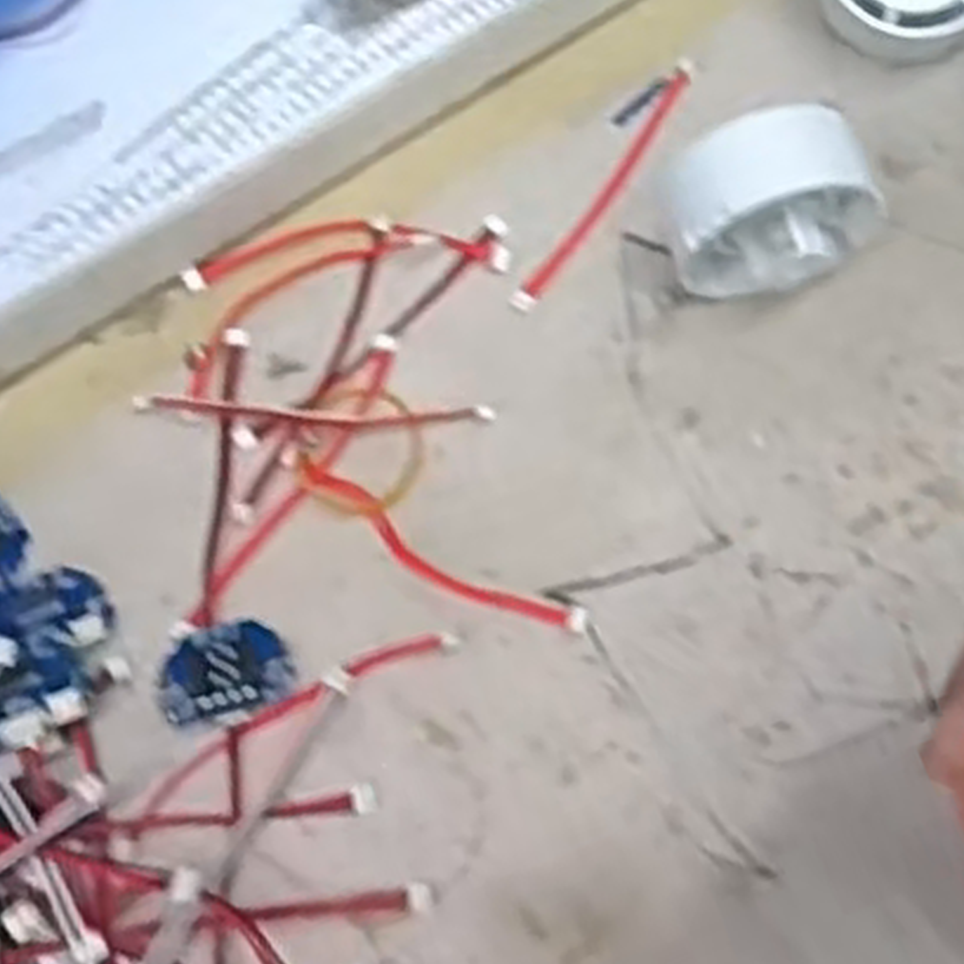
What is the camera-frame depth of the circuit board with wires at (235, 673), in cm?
30.9
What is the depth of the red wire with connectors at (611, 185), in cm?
37.2
